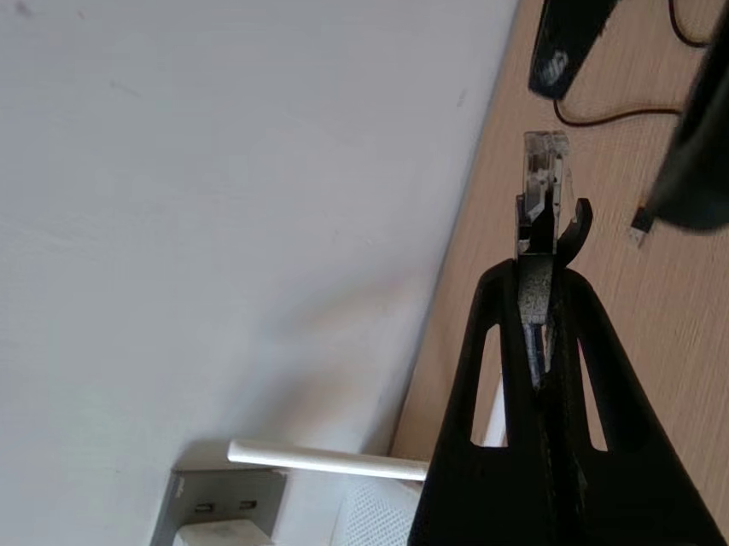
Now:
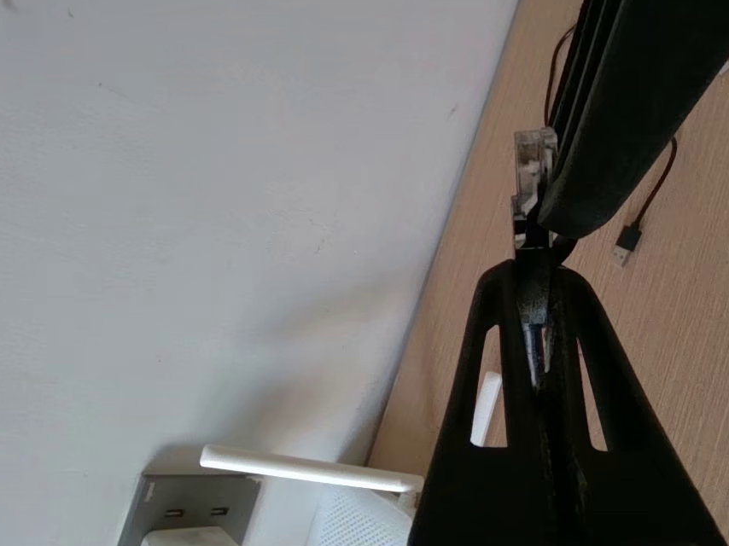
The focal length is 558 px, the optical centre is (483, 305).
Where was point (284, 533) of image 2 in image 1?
[311, 525]
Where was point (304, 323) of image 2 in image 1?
[322, 317]
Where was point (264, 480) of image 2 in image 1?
[290, 473]
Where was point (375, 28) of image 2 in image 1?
[381, 20]
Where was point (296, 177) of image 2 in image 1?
[309, 172]
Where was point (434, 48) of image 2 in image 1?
[440, 37]
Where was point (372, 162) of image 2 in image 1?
[383, 154]
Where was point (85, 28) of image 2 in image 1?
[98, 32]
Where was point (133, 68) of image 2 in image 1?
[146, 70]
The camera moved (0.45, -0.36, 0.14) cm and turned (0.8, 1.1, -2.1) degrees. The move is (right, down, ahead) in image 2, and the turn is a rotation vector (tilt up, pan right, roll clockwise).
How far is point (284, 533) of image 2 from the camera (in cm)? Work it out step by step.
Match in image 1: (311, 525)
Lens distortion: small
With the camera's turn undone = (311, 525) rotated by (-0.8, -1.1, 2.1) degrees = (290, 529)
Shift in x = 290 - 284 = 6 px, too small to triangulate
Depth ≈ 46.7 cm
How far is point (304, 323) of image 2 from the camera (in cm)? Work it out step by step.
Match in image 1: (322, 317)
Lens distortion: small
With the camera's turn undone = (322, 317) rotated by (-0.8, -1.1, 2.1) degrees = (310, 319)
Shift in x = 310 - 304 = 6 px, too small to triangulate
Depth ≈ 44.6 cm
